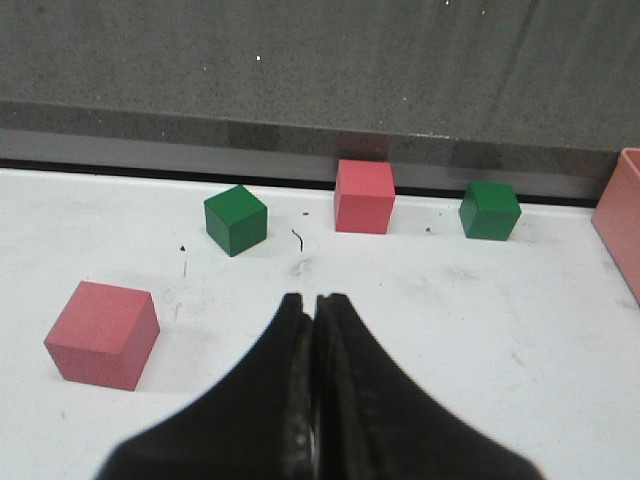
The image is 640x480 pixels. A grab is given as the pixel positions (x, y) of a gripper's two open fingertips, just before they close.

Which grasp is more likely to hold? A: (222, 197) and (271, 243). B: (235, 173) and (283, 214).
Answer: A

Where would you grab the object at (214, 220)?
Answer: [[200, 243], [272, 212]]

